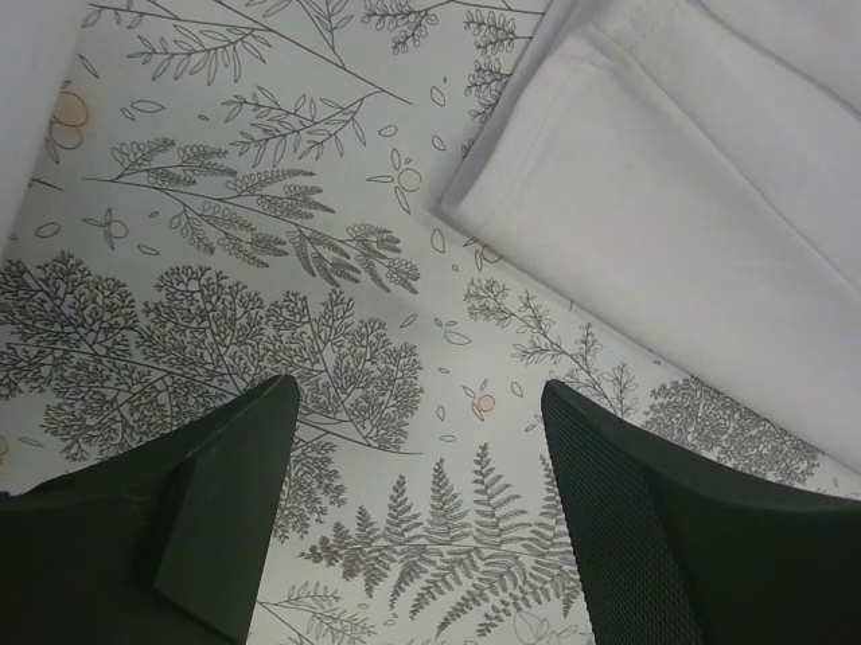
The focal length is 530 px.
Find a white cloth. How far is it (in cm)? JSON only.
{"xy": [667, 175], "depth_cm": 20.6}
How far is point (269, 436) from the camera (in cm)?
12.8
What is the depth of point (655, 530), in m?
0.078
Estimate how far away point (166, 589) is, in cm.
7.7
